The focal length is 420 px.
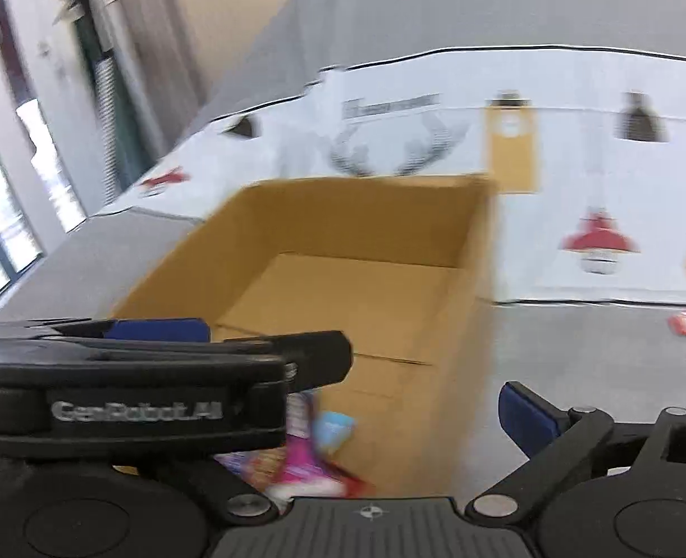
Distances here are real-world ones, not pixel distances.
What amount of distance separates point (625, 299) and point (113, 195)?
87.9cm

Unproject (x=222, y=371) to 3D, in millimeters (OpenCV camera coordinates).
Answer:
(-29, 21, 94)

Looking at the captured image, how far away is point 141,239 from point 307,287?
0.633 feet

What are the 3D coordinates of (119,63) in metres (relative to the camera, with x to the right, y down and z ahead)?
(-0.471, -0.442, 0.695)

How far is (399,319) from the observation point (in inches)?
15.40

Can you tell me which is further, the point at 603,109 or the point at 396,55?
the point at 396,55

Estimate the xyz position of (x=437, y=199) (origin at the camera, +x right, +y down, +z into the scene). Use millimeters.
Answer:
(88, -76, 384)

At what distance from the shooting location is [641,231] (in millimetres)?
365

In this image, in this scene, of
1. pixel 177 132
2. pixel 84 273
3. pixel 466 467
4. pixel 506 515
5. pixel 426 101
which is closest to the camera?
pixel 506 515

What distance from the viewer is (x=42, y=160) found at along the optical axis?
2.802 feet

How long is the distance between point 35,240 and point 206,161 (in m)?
0.663

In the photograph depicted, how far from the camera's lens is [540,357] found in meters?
0.342

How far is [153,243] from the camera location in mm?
416

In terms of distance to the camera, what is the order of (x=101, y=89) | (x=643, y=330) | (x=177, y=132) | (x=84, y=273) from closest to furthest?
1. (x=643, y=330)
2. (x=84, y=273)
3. (x=101, y=89)
4. (x=177, y=132)

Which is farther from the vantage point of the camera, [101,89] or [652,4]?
[101,89]

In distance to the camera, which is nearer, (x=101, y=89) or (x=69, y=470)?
(x=69, y=470)

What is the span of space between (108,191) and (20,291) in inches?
16.56

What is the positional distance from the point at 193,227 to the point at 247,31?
68.2cm

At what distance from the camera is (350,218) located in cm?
44.5

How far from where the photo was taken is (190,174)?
1.648 ft

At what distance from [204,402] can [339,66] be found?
22.57 inches

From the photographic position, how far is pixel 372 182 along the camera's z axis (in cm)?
40.5

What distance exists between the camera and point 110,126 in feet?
2.368
